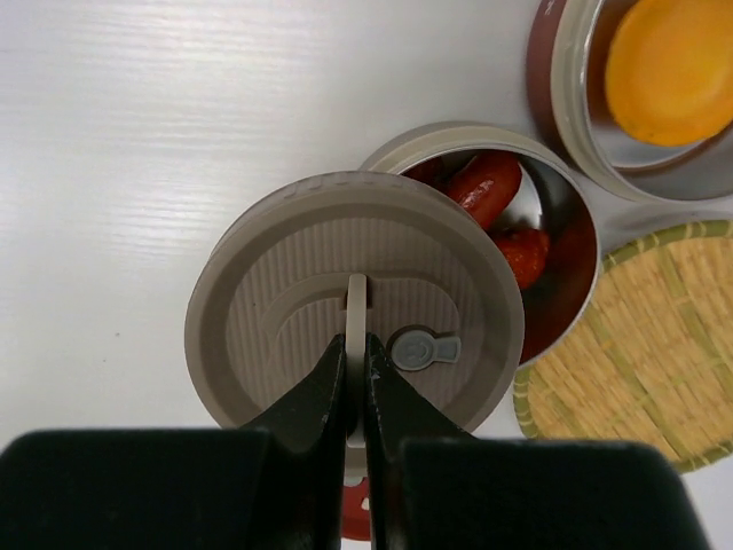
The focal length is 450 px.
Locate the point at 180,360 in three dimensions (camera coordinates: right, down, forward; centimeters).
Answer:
(-10.9, 4.8, 26.1)

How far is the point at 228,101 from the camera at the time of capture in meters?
0.20

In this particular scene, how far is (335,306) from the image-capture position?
14.4cm

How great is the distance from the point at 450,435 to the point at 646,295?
218mm

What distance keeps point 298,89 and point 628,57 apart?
0.13 metres

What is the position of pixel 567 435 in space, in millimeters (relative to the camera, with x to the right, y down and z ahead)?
(126, 99, 280)

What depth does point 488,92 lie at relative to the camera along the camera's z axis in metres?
0.20

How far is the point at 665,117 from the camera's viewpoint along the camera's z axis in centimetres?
18.0

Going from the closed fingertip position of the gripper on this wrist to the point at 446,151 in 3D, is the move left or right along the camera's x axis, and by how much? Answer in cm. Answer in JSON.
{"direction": "right", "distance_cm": 3.3}

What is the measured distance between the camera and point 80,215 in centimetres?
22.1

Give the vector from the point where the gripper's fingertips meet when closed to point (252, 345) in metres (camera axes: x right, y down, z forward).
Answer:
(-0.035, 0.002, 0.002)

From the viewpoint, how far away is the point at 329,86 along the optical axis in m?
0.20

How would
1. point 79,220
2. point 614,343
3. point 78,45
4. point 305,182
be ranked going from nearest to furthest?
point 305,182, point 78,45, point 79,220, point 614,343

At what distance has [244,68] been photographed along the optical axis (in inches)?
7.68

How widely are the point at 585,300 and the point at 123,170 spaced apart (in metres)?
0.22

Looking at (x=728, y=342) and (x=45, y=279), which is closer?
(x=45, y=279)

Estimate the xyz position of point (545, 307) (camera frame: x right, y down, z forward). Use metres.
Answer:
(0.085, 0.014, 0.212)

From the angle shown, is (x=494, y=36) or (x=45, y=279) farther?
(x=45, y=279)

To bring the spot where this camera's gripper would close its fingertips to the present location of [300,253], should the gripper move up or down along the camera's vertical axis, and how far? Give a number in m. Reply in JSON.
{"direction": "up", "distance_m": 0.028}

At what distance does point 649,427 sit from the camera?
284 millimetres

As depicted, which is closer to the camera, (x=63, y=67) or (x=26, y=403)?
(x=63, y=67)

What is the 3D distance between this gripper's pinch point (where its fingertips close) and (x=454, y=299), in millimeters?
35

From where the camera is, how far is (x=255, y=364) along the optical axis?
0.15 m

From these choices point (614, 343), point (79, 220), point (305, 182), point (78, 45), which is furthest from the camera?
point (614, 343)

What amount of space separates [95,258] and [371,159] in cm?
15.2

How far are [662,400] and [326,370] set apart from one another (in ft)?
0.87

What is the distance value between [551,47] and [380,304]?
0.376 feet
